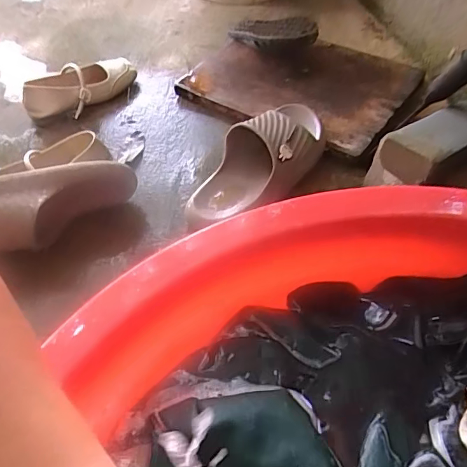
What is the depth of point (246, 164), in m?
0.622
